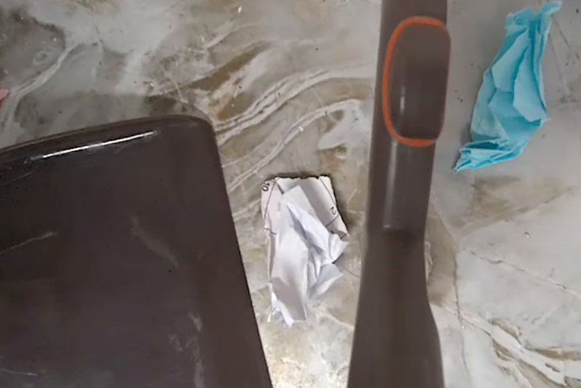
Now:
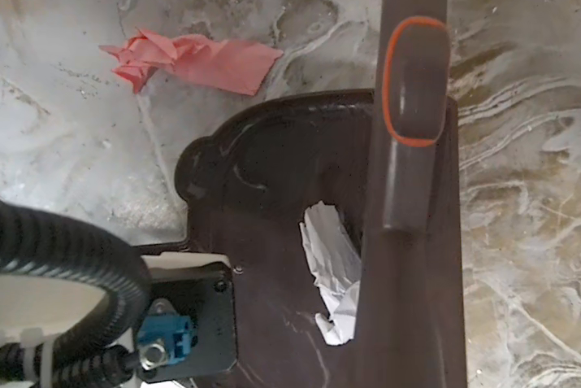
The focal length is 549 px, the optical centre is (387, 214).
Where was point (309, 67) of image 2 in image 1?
[43, 104]
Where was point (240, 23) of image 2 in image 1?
out of view
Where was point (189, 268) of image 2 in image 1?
out of view
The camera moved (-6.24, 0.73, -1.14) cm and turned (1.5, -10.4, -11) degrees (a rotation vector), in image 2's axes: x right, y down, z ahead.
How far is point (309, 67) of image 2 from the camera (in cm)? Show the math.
Match in image 1: (43, 104)
Lens distortion: small, but non-square pixels can throw off triangulation
Depth by eye ≈ 31.0 cm
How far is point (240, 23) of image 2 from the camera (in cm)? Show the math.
Match in image 1: out of view, so can't triangulate
Depth by eye ≈ 31.4 cm
